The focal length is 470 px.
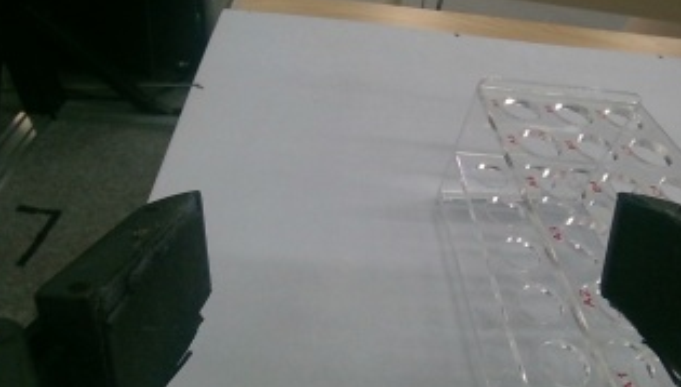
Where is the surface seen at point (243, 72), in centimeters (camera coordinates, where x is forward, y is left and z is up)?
(32.8, 6.6, 8.3)

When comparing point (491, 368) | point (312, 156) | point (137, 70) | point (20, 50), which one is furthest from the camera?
point (137, 70)

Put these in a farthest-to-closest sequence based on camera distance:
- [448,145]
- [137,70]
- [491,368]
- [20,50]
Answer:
1. [137,70]
2. [20,50]
3. [448,145]
4. [491,368]

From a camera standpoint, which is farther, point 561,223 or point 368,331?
point 368,331

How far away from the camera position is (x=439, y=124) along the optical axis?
0.308 meters

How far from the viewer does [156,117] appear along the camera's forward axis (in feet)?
4.616

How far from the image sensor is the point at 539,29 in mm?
500

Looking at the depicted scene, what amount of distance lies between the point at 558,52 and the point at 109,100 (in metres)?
1.372

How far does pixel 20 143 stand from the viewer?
1261 mm

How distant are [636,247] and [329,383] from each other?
4.74 inches

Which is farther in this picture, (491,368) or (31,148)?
(31,148)

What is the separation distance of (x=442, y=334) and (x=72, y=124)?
4.671 feet

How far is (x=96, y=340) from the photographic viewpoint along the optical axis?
61 mm

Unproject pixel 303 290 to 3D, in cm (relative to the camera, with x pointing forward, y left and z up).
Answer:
(20.2, 1.6, -4.2)

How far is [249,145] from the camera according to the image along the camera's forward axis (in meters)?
0.270

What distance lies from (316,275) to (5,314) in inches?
37.70

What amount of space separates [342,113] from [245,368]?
179 millimetres

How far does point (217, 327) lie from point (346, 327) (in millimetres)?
52

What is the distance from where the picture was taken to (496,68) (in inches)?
14.86

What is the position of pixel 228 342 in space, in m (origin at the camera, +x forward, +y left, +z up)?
(0.181, 0.043, -0.058)

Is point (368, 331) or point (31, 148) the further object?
point (31, 148)

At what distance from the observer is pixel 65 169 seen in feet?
3.973

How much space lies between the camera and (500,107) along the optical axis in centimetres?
19.6
